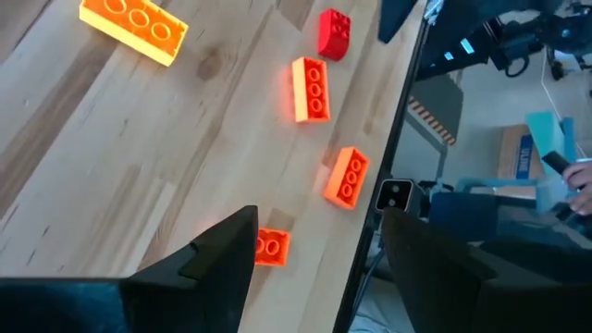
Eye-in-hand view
| required lateral move for the red block seen at (336, 22) | Right. |
| gripper line-up move for the yellow-orange studded plastic brick seen at (132, 19) | 5.1 inches left, then 3.3 inches up. |
| sensor-to-red block seen at (336, 22) distance | 13.2 inches. |
